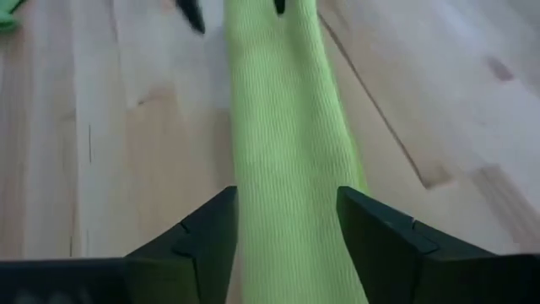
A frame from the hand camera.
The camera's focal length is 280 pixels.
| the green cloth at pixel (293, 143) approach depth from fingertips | 5.7 cm |
